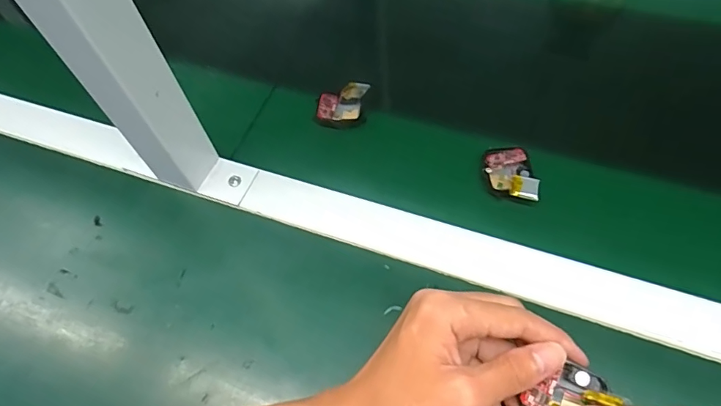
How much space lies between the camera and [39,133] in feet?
2.476

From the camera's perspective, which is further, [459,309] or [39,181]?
[39,181]

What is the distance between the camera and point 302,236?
37.1cm

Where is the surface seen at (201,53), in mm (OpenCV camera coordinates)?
(-162, -153, 475)

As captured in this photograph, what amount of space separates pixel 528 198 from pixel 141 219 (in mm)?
312

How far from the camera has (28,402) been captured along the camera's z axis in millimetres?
310

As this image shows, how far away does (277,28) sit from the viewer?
525 millimetres

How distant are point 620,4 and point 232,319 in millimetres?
1117

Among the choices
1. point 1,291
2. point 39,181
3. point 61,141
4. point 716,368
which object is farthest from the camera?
point 61,141

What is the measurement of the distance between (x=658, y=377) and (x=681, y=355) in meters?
0.020

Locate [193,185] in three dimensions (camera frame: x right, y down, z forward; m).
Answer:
(-0.141, -0.015, 0.389)

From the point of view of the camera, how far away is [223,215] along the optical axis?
1.271 feet

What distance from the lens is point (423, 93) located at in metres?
0.967

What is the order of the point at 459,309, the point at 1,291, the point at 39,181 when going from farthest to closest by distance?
the point at 39,181 > the point at 1,291 > the point at 459,309

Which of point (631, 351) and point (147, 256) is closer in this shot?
point (631, 351)

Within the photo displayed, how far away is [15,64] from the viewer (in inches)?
24.80

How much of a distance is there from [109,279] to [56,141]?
0.547m

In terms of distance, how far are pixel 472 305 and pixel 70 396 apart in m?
0.274

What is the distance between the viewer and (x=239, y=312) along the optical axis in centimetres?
34.1

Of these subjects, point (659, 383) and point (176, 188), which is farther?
point (176, 188)

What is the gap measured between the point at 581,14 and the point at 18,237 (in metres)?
1.148

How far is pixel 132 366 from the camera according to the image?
1.065 ft

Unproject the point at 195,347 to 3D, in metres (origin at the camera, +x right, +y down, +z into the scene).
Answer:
(-0.117, 0.103, 0.329)
